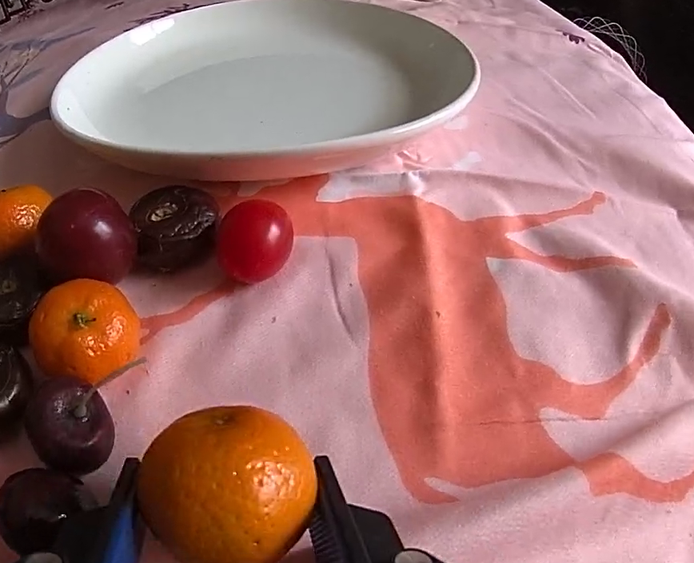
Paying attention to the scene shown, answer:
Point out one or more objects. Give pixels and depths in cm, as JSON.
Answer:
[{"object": "round orange mandarin", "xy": [228, 489], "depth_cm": 9.0}]

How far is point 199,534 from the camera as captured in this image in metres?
0.087

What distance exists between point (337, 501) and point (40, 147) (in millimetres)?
286

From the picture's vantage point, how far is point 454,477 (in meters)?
0.136

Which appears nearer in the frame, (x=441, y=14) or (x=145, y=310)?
(x=145, y=310)

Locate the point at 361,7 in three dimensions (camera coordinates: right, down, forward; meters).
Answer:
(0.023, -0.214, 0.344)

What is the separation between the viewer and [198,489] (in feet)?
0.292

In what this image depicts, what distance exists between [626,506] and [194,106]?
0.949 feet

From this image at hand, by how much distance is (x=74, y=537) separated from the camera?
0.071 meters

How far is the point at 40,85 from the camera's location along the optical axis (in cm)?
33.5

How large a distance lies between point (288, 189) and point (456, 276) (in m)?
0.089

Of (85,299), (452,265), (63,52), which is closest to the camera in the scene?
(85,299)

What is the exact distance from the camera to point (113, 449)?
136 millimetres

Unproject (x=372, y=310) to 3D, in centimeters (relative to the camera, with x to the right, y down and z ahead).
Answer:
(0.9, 1.0, 17.9)

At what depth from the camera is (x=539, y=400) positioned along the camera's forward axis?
155 millimetres

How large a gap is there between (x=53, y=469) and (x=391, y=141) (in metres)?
0.174

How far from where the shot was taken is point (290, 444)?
102 millimetres

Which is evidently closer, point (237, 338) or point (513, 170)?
point (237, 338)
